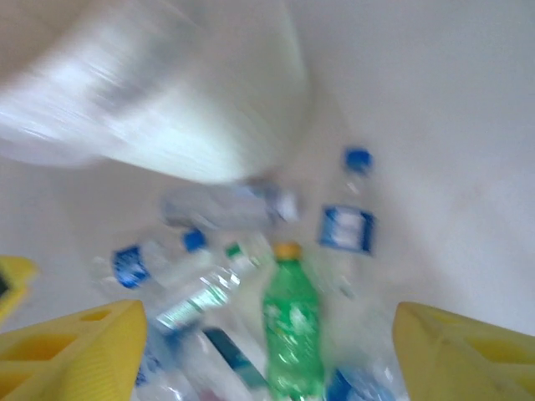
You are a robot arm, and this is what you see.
- Were the blue label near <348, 225> dragged directly toward the gripper, would it drift left or right in this view?
- Left
- If this photo were rotated 180 degrees, which would then sit nearer the top edge, the blue label near <348, 225> or the green bottle near <296, 371>?
- The green bottle
